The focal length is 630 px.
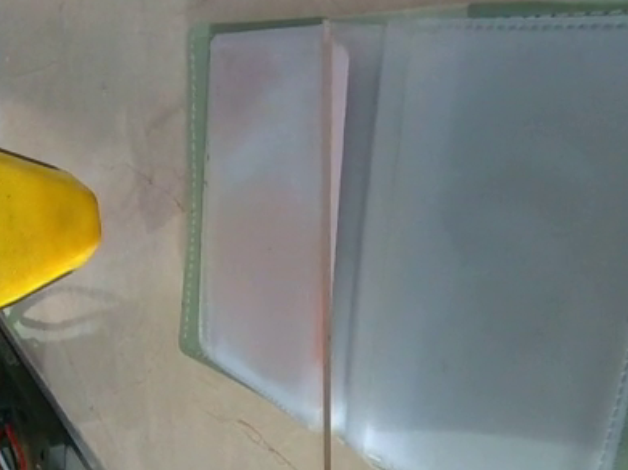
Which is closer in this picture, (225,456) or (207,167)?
(207,167)

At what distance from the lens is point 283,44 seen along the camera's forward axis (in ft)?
0.502

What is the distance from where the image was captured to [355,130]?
138mm

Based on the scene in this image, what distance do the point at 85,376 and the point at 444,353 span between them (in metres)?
0.235

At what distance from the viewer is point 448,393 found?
0.125 metres

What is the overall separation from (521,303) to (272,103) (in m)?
0.079

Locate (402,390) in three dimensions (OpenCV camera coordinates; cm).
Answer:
(1.9, 3.4, 13.4)

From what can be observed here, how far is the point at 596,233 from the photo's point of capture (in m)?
0.103

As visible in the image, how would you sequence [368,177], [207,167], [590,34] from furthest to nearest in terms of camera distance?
[207,167] → [368,177] → [590,34]

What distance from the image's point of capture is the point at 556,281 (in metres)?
0.108

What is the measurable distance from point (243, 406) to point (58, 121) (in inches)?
7.31

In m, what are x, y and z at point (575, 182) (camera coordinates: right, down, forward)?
(0.043, -0.009, 0.105)

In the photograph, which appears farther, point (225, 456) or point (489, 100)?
point (225, 456)

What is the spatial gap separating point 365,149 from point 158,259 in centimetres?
12.7

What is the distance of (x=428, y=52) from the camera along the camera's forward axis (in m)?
0.125

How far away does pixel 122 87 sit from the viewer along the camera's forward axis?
25.3cm

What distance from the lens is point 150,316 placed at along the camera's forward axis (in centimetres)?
24.8

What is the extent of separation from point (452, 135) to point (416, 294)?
3.2cm

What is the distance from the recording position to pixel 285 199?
157 mm

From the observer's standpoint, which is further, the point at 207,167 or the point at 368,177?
the point at 207,167

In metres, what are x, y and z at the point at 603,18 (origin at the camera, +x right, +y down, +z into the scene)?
(0.046, -0.035, 0.104)

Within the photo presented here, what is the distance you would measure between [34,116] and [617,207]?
31.3 cm

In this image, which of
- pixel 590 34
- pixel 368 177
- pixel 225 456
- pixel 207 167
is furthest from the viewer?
pixel 225 456
